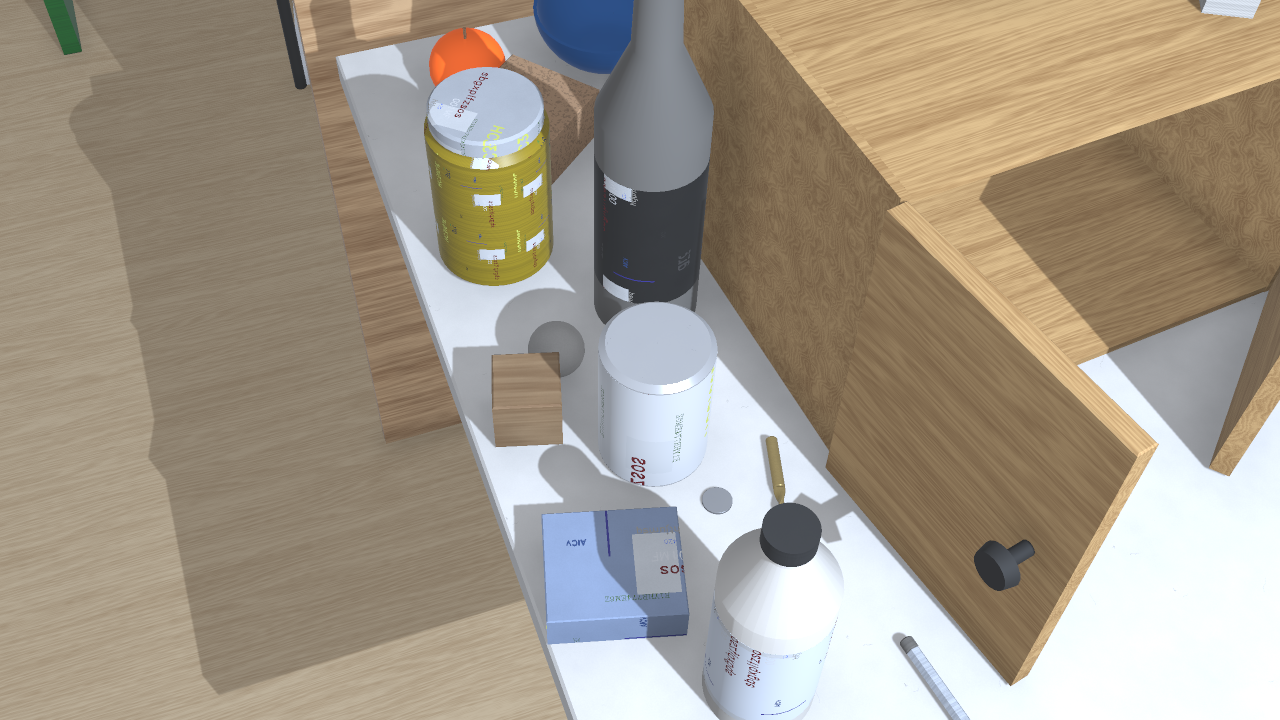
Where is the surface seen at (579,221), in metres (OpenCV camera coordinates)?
(-0.047, -0.107, 1.061)

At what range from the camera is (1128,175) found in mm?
1100

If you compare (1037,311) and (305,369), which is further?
(305,369)

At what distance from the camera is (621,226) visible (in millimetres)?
903

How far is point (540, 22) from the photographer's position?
1.14 metres

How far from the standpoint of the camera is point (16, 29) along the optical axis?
2.47m

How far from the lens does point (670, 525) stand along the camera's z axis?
0.86 meters

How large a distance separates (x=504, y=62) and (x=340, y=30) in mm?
351

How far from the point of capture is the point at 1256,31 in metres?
0.83

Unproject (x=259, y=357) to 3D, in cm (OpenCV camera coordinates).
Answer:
(-56.3, -0.4, 202.4)

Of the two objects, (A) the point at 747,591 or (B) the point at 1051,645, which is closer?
(A) the point at 747,591

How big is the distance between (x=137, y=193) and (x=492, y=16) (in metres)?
1.03

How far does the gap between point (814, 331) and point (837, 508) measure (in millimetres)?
119

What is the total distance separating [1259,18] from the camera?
0.84m

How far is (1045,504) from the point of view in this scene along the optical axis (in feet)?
2.34

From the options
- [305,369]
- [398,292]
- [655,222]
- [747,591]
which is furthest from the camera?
[305,369]

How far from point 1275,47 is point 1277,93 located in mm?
154
